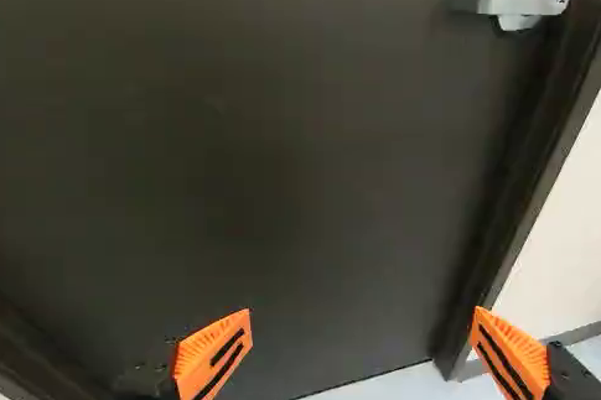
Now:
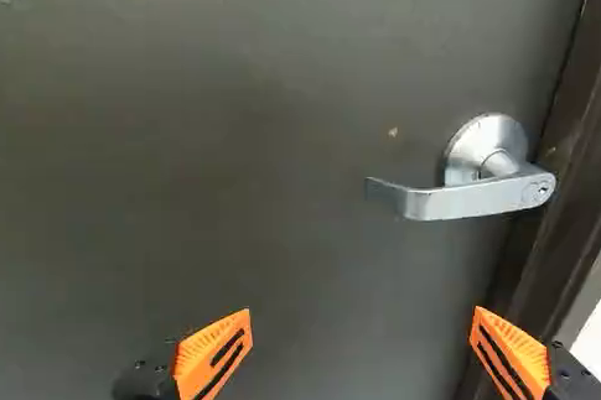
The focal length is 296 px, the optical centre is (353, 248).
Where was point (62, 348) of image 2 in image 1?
[244, 122]
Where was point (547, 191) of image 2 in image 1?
[564, 3]
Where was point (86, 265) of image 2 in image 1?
[271, 52]
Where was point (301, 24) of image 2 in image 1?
out of view
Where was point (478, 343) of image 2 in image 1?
on the gripper
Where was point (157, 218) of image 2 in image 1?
[320, 17]
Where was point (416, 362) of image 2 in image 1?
[456, 183]
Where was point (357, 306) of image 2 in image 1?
[425, 117]
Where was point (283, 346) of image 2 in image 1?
[373, 145]
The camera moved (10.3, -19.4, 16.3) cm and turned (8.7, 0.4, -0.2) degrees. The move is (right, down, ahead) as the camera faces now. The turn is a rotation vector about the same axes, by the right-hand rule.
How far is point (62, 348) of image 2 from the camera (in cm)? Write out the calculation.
Same point in image 1: (244, 122)
Lens distortion: small
Without the rotation = (244, 122) rotated by (-8.7, -0.4, 0.2) degrees = (248, 172)
Shift in x = 248 - 62 = 186 px
Pixels from centre = 248 - 353 = -105 px
Depth = (focal length * move right - pixels from centre * move ahead) / shift = (296 * 10.3 - (-105) * 16.3) / 186 = (3048.8 - (-1711.5)) / 186 = 4760.3 / 186 = 25.6 cm
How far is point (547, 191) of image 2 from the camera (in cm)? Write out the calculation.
Same point in image 1: (564, 3)
Lens distortion: too large to triangulate
Estimated depth ~ 22.3 cm
